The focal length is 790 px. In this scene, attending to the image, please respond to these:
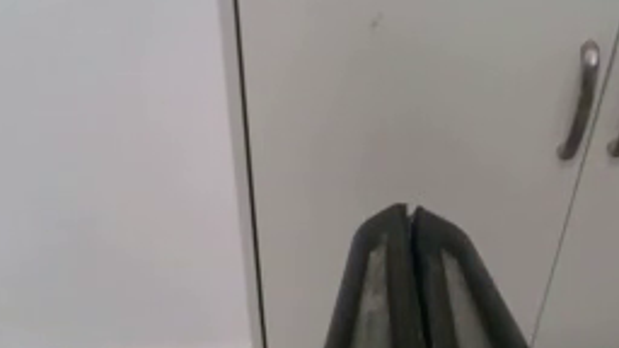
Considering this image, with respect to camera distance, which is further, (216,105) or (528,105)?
(216,105)

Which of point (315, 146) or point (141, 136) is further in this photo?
point (141, 136)

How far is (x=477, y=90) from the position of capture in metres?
0.551

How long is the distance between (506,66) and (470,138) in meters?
0.061

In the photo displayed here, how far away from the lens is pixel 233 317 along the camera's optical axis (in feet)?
3.665

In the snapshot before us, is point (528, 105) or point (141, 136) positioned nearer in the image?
point (528, 105)

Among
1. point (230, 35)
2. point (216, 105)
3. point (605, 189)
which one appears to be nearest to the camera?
point (230, 35)

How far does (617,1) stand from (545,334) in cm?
33.9

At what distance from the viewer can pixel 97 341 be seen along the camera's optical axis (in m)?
1.141

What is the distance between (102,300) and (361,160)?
629mm

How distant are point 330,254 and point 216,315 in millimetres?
525

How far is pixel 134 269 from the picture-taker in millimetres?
1054

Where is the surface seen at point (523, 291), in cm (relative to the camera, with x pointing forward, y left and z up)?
(69.0, -19.1, -10.4)

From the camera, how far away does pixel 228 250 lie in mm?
1026

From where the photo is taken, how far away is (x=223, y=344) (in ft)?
3.807

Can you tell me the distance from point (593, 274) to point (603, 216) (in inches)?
2.79

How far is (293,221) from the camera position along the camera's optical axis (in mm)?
607

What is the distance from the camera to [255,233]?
0.604 metres

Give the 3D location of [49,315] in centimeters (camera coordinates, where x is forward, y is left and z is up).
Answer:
(109.9, 35.9, -19.7)

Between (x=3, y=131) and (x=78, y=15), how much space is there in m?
0.177

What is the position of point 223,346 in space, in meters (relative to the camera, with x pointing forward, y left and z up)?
(1.164, 0.127, -0.258)

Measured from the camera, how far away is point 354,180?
0.588m

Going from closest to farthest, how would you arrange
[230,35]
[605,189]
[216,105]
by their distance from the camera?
[230,35] < [605,189] < [216,105]
